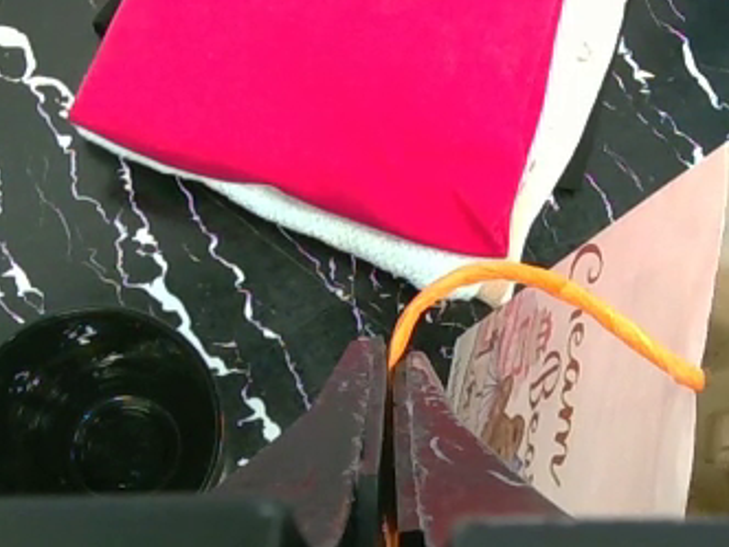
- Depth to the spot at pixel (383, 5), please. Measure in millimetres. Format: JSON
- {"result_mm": 449}
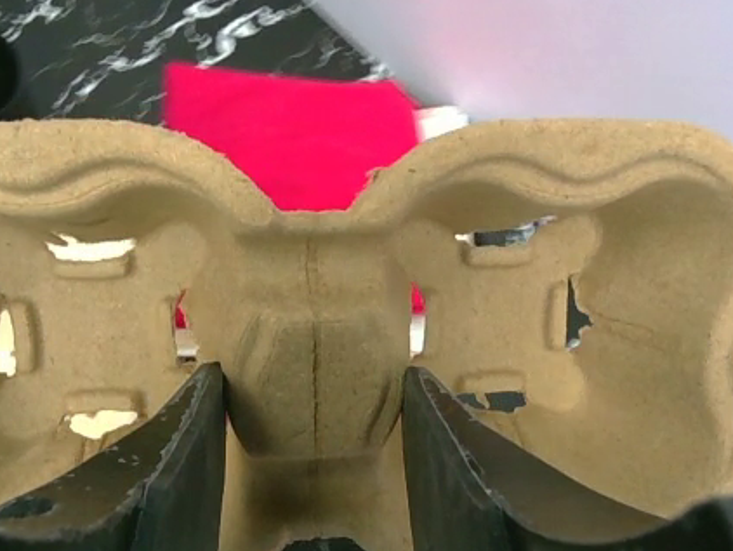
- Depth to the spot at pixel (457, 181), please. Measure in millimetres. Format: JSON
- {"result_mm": 137}
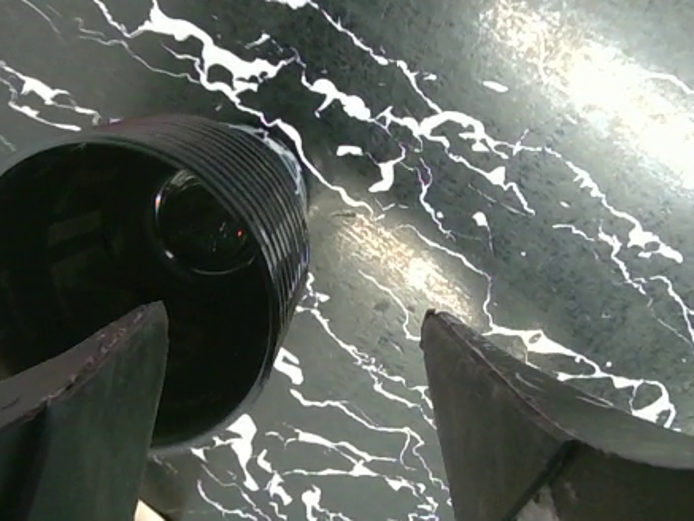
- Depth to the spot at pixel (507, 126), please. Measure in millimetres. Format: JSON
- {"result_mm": 277}
